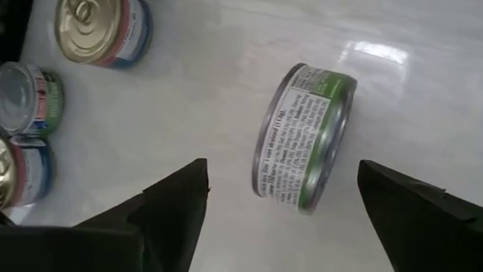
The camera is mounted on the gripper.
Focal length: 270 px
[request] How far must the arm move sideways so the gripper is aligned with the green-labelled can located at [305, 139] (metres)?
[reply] Right 0.012 m
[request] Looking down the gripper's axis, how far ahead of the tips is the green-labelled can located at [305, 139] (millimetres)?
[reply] 24 mm
